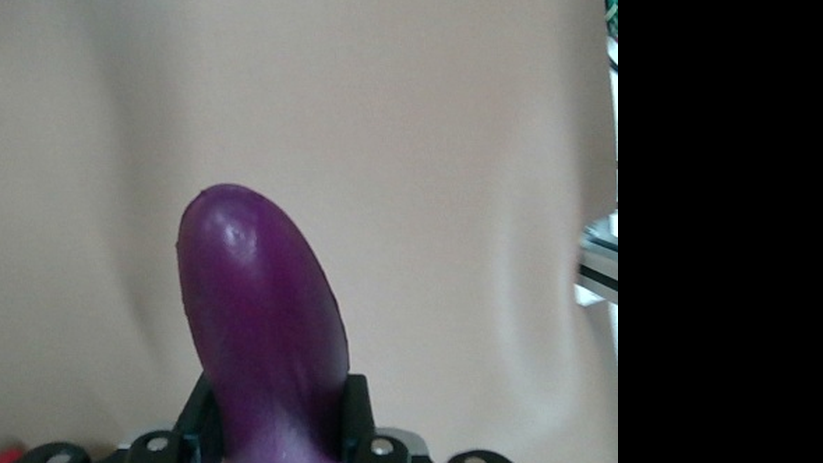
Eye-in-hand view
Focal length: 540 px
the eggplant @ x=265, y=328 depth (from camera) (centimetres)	12.3
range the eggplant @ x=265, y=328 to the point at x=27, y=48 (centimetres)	31.0
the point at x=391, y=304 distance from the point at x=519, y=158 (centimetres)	15.9
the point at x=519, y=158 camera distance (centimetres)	43.6
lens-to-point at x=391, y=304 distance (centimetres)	44.4
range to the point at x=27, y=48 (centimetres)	34.2
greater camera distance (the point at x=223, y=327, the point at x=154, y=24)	point at x=154, y=24
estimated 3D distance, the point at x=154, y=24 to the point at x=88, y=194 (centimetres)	12.3
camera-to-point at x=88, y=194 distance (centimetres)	37.2
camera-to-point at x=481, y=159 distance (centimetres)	42.9
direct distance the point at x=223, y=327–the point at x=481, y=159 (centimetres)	35.2
